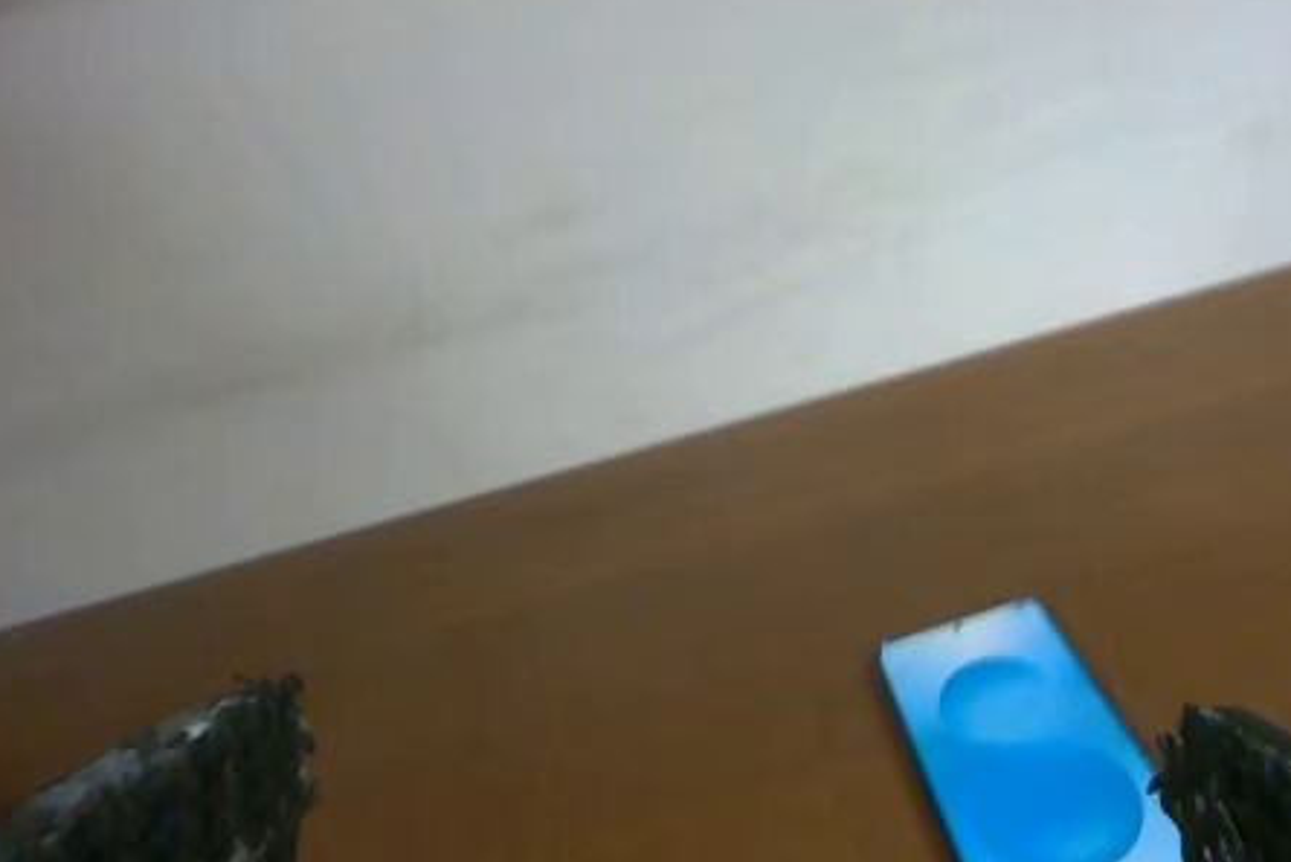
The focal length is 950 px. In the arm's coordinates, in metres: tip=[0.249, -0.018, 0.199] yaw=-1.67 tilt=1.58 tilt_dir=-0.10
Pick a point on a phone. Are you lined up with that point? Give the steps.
Phone: at (1034, 761)
Where the gripper would land, going straight down: below the image
Error right in the image ≈ 0.048 m
Error up in the image ≈ 0.179 m
Image right, in the arm's axes = (cos(yaw), sin(yaw)) = (cos(-1.67), sin(-1.67)) = (-0.099, -0.995)
Image up, in the arm's axes = (-sin(yaw), cos(yaw)) = (0.995, -0.099)
Move = error right × image right + error up × image up = 0.048 × (-0.099, -0.995) + 0.179 × (0.995, -0.099) = (0.173, -0.065) m
New position = tip + move = (0.249, -0.018) + (0.173, -0.065) = (0.422, -0.083) m
Distance to move = √(0.173² + (-0.065)²) = 0.185 m
Lined up (within 0.02 m)? 0.185 ≥ 0.02, so no
